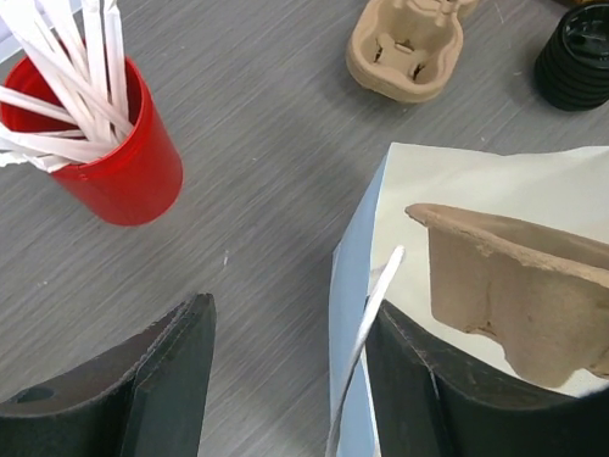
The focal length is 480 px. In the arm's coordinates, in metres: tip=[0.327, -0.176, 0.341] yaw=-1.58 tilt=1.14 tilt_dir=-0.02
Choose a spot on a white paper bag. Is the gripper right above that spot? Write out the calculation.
White paper bag: at (577, 191)
Going straight down, the gripper lands at: (280, 352)
Error right in the image: about 0.152 m
Error up in the image: about 0.070 m
Image right, in the arm's axes = (cos(yaw), sin(yaw)) = (cos(-1.58), sin(-1.58)) = (-0.009, -1.000)
Image up, in the arm's axes = (-sin(yaw), cos(yaw)) = (1.000, -0.009)
Move = error right * image right + error up * image up = 0.152 * (-0.009, -1.000) + 0.070 * (1.000, -0.009) = (0.069, -0.153) m
New position = tip + move = (0.327, -0.176) + (0.069, -0.153) = (0.396, -0.329) m
Length of the move = sqrt(0.069^2 + (-0.153)^2) = 0.168 m
Lined up (within 0.02 m)? 0.168 >= 0.02, so no
